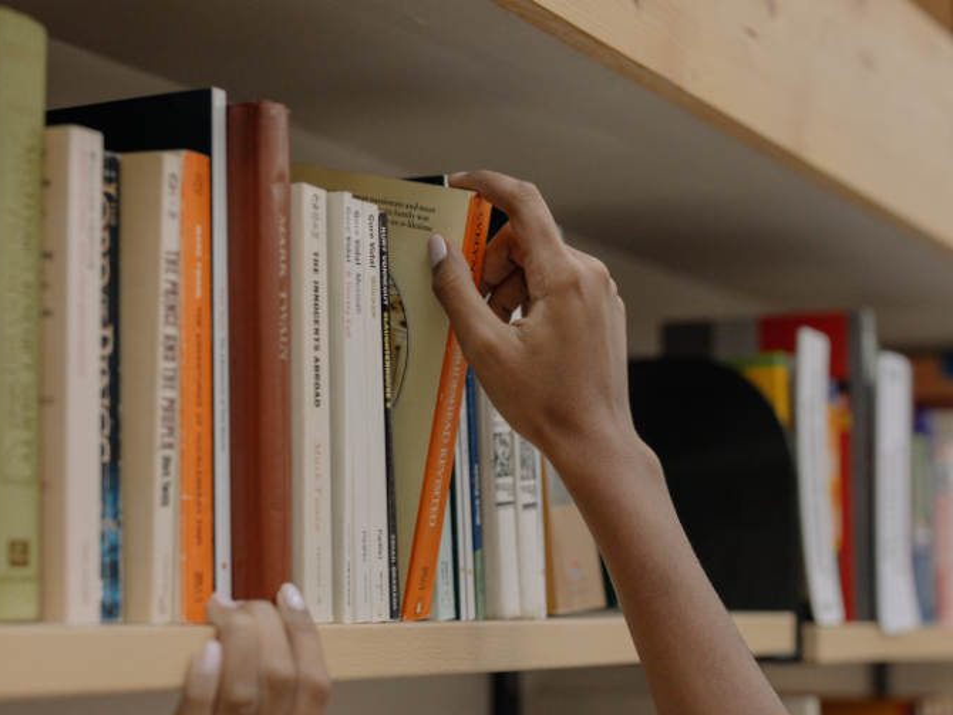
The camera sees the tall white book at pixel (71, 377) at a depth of 0.677 m.
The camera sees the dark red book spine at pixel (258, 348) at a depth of 0.750 m.
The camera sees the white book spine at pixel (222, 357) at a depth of 0.738 m.
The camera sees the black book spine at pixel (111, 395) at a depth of 0.701 m.
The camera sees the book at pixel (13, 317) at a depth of 0.663 m.
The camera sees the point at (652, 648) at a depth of 0.841 m.
